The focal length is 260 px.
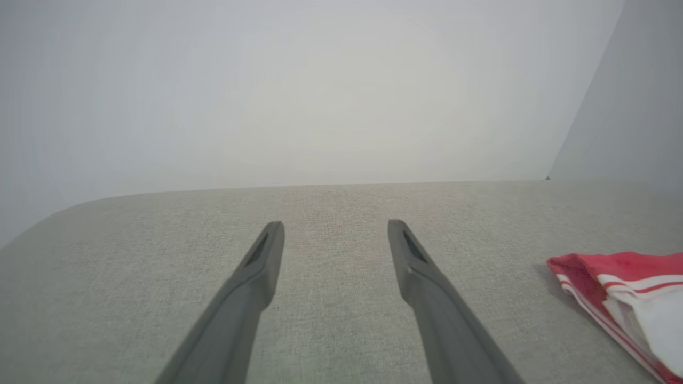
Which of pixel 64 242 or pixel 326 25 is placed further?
pixel 326 25

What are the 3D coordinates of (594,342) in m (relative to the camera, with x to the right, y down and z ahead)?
(0.186, 0.117, 0.180)

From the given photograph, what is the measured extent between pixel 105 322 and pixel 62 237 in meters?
0.177

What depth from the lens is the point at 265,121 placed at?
0.497 metres

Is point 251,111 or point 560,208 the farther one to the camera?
point 251,111

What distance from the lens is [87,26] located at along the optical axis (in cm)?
37.7

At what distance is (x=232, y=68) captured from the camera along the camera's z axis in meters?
0.445

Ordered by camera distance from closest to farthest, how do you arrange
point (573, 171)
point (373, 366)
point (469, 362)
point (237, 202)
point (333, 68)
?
1. point (469, 362)
2. point (373, 366)
3. point (237, 202)
4. point (333, 68)
5. point (573, 171)

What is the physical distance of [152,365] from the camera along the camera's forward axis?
166 mm

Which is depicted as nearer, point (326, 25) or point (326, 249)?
point (326, 249)

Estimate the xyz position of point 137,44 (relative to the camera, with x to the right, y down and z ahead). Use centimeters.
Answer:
(-32.5, -22.2, 40.4)

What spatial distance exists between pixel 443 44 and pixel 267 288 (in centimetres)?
54.0

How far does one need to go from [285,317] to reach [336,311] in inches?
1.54

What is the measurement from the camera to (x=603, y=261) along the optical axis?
8.83 inches

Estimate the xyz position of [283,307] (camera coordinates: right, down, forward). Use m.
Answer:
(-0.045, 0.099, 0.202)

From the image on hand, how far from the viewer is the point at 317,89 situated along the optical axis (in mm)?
485

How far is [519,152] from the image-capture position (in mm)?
631

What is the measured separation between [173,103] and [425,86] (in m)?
0.474

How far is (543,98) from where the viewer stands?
57.1 centimetres

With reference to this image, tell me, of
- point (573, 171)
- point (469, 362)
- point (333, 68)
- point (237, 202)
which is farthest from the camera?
point (573, 171)

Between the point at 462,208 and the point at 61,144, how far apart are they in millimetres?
690

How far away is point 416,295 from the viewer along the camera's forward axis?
0.074 meters

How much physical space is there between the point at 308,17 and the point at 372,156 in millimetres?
287
